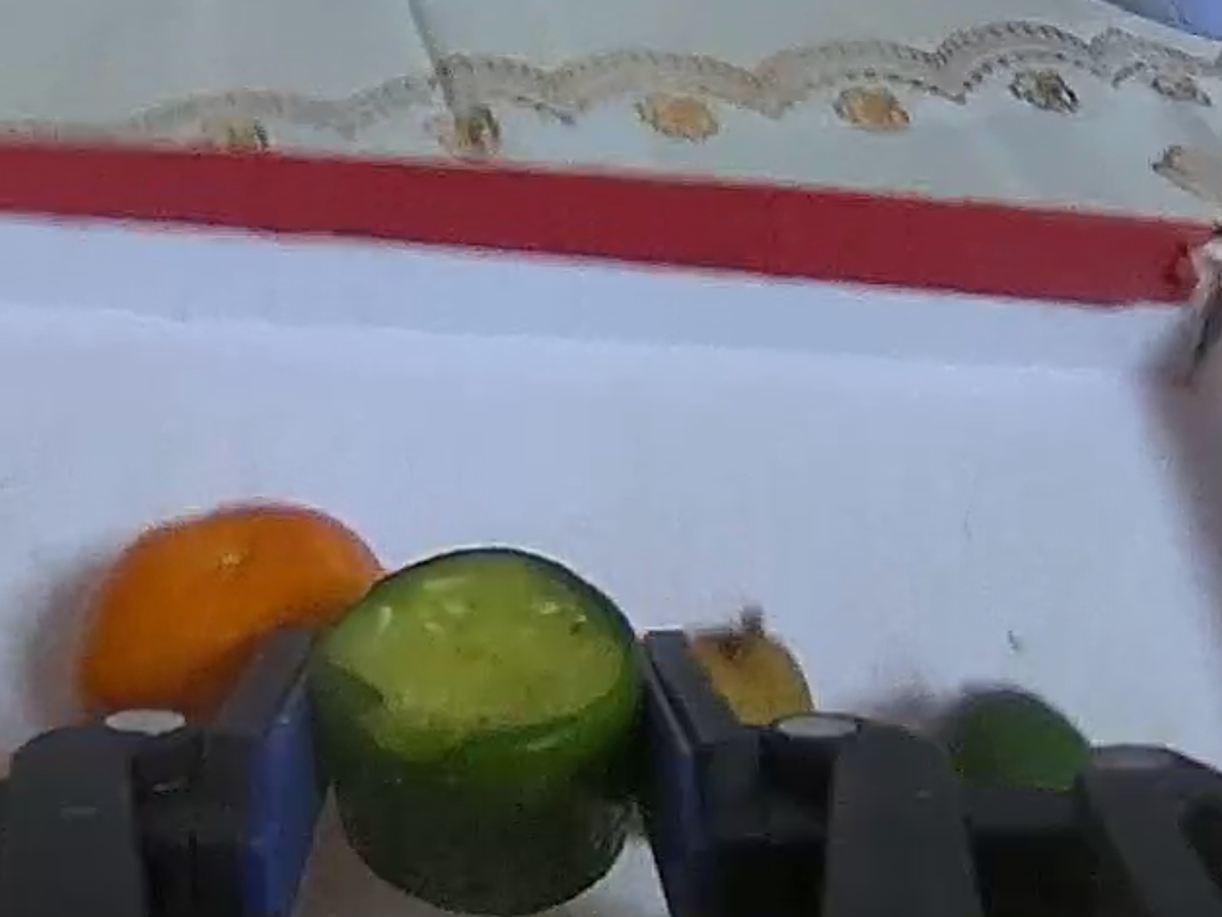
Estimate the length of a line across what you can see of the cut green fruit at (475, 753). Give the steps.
True size: about 3.7 cm
Edges: (475, 550), (475, 912)
Size in pixels = 912 - 550 = 362 px
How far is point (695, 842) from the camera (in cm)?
10.4
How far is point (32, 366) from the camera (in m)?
0.254
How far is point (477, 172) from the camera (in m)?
0.252
